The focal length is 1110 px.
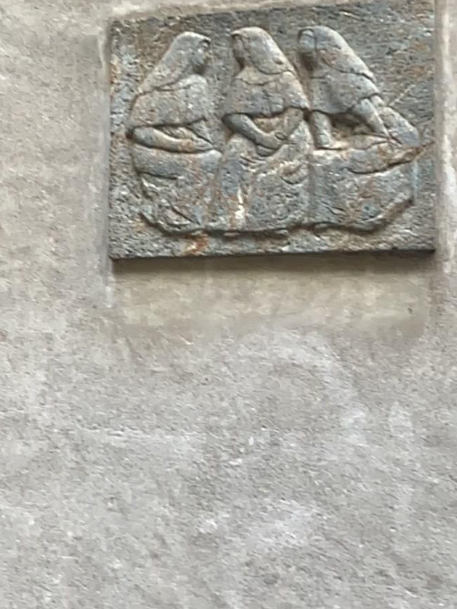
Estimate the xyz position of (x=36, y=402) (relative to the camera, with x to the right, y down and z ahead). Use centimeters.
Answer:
(-46, 24, 268)

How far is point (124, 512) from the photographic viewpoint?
2.60 metres

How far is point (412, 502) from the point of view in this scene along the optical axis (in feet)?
8.02

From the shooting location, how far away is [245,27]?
2597 mm

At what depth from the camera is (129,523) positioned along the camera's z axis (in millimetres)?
2598

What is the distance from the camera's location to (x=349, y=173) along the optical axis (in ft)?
8.20

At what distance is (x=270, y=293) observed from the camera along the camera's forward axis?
256 centimetres

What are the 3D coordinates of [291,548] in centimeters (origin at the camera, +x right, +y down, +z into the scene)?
(14, 55, 250)

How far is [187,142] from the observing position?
2598 mm

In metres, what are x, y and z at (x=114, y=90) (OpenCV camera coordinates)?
(-0.27, -0.51, 2.65)

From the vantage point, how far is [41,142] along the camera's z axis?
2723 millimetres

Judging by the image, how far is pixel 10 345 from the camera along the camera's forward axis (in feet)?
8.86
